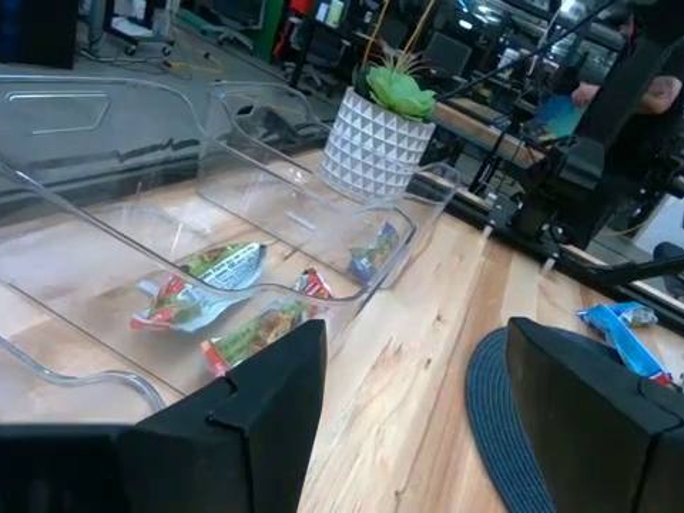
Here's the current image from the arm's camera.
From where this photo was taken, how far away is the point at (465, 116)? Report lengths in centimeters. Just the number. 199.8
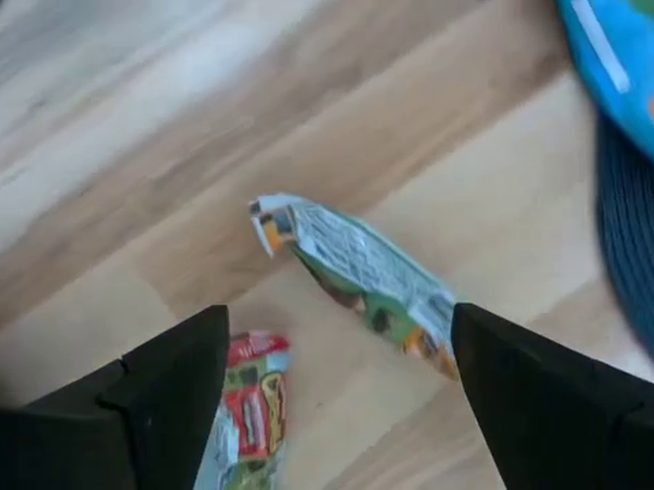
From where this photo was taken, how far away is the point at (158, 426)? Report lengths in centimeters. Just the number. 6.6
